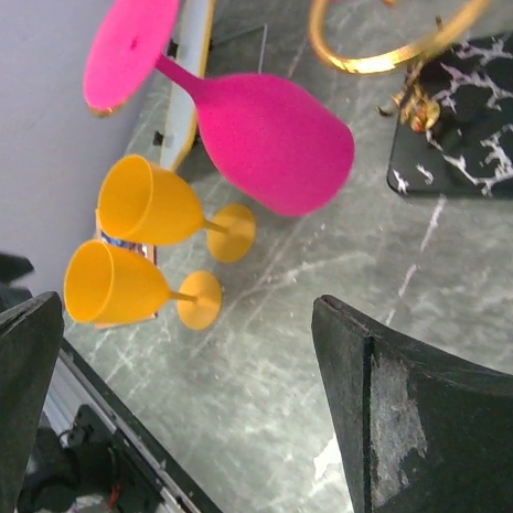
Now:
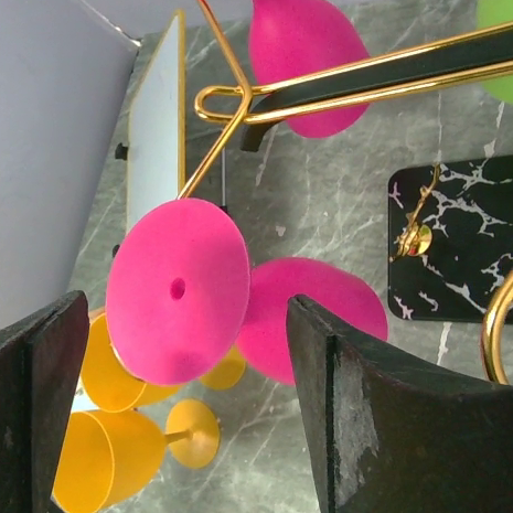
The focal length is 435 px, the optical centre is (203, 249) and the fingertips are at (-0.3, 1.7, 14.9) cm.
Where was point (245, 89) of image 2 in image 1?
out of view
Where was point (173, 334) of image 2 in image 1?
[128, 73]
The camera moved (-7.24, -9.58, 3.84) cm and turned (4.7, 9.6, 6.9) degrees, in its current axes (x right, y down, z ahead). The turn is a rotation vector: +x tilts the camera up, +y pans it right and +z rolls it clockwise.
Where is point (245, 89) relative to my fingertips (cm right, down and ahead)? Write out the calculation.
Match in image 1: out of view, so can't triangulate
Depth by eye ≈ 19.2 cm
Right of the camera = (x − centre x) × depth ÷ focal length = (245 − 203) × 19.2 ÷ 435 = 1.9 cm
Down from the camera = (y − centre y) × depth ÷ focal length = (89 − 249) × 19.2 ÷ 435 = -7.1 cm
From the fingertips = (right, down, depth) − fingertips = (1.9, -7.1, 19.2) − (-0.3, 1.7, 14.9) = (2.2, -8.8, 4.3) cm
Would closing now pinch that exact spot? no
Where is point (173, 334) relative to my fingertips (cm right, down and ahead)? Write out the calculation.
Match in image 1: (128, 73)
Lens distortion: small
Without the rotation = (128, 73) rotated by (-4.7, -9.6, -6.9) degrees = (34, 121)
Parallax in y = 121 − 334 = -213 px
Pixels from centre = 121 − 249 = -128 px
Depth = (focal length × move down − pixels from centre × move ahead) ÷ parallax = (435 × (-9.58) − (-128) × 3.84) ÷ (-213) = (-4167.3 − (-491.52)) ÷ (-213) = -3675.78 ÷ (-213) = 17.3 cm
Right of the camera = (x − centre x) × depth ÷ focal length = (173 − 203) × 17.3 ÷ 435 = -1.2 cm
Down from the camera = (y − centre y) × depth ÷ focal length = (334 − 249) × 17.3 ÷ 435 = 3.4 cm
From the fingertips = (right, down, depth) − fingertips = (-1.2, 3.4, 17.3) − (-0.3, 1.7, 14.9) = (-0.9, 1.7, 2.4) cm
Would closing now pinch that exact spot? no
